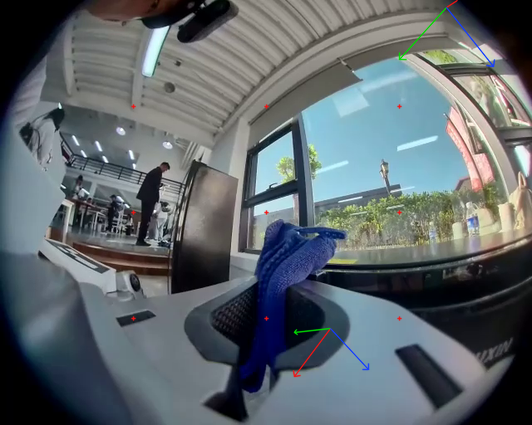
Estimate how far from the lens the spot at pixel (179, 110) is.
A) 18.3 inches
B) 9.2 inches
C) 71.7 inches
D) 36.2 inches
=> C
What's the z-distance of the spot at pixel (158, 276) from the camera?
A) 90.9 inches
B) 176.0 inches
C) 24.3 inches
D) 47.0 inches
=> D
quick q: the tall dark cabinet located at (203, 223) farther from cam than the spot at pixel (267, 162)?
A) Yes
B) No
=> B
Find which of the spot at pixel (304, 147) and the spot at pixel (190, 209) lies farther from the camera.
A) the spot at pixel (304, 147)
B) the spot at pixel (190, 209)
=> A
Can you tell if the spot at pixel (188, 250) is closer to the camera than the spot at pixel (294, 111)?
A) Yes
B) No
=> A
